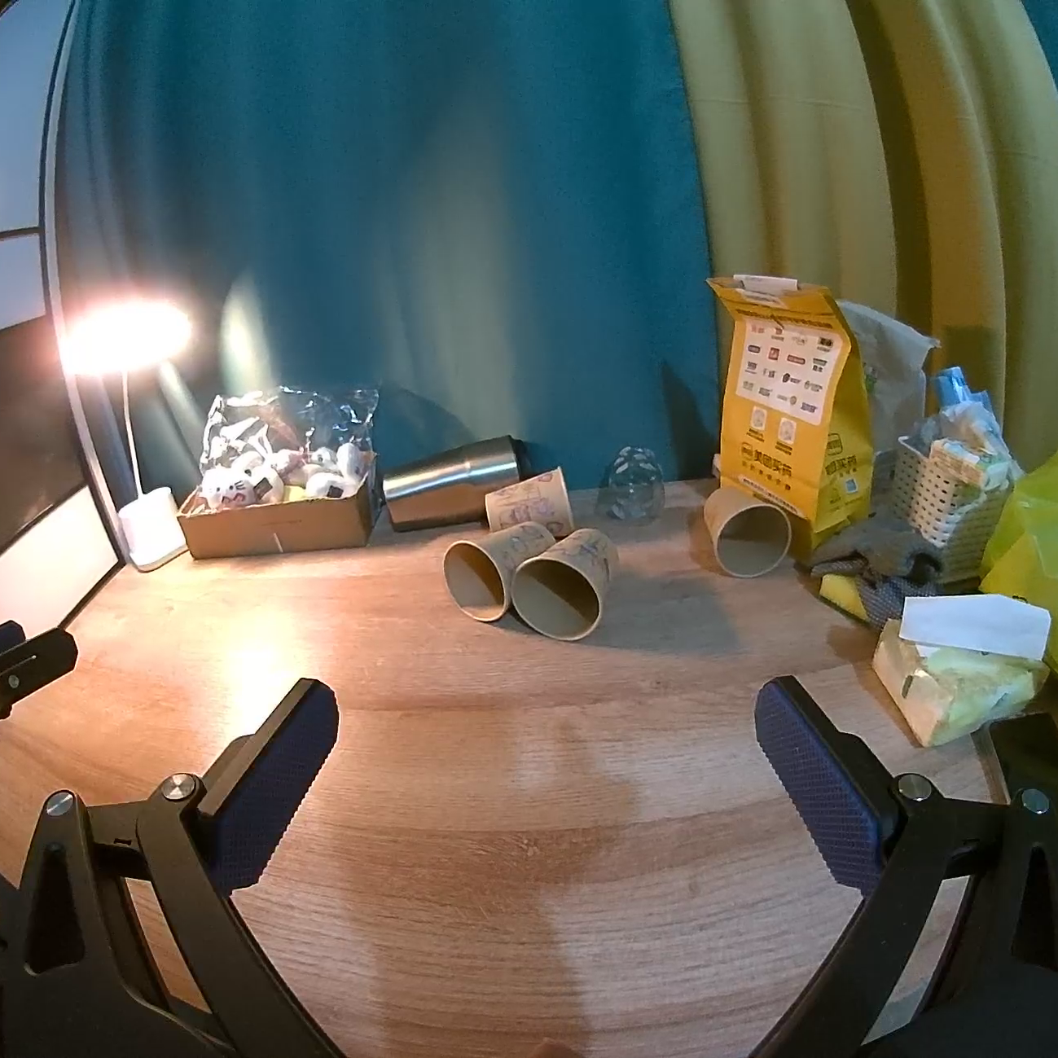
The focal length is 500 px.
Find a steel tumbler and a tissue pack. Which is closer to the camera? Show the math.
Steel tumbler: pixel (451, 481), depth ≈ 53.5 cm
Tissue pack: pixel (963, 677), depth ≈ 23.0 cm
Comparison: 23.0 < 53.5
Closer: tissue pack
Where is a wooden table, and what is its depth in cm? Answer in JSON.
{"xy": [555, 815], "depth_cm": 25.5}
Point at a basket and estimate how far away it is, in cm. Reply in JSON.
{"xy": [950, 481], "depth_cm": 32.7}
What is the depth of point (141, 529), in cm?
51.0
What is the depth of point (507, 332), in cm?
54.6
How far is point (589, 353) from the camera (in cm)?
56.0
